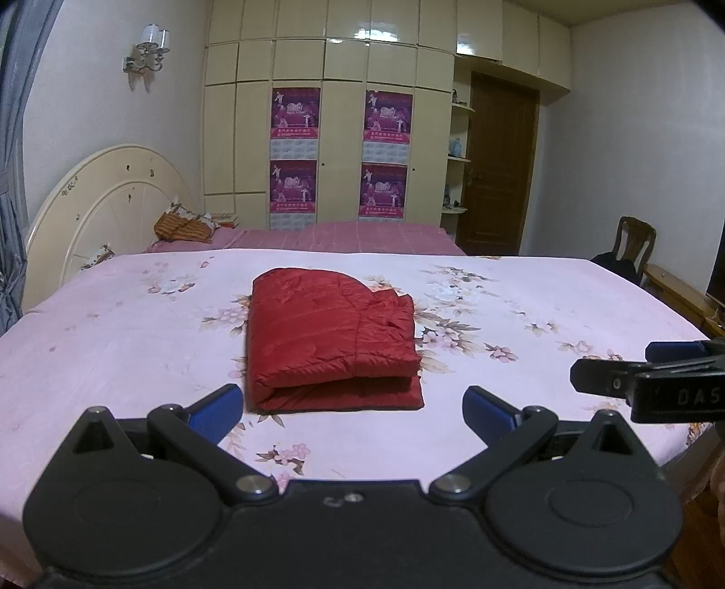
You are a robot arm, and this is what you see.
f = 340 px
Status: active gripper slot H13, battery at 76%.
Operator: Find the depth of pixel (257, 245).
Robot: ~1937 mm
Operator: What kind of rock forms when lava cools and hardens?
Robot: Igneous rock
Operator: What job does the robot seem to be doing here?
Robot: Folding or handling a garment
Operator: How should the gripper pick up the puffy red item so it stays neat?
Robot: Grip gently and support it from underneath
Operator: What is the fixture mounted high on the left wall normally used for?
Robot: Lighting the room
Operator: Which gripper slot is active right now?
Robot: H13
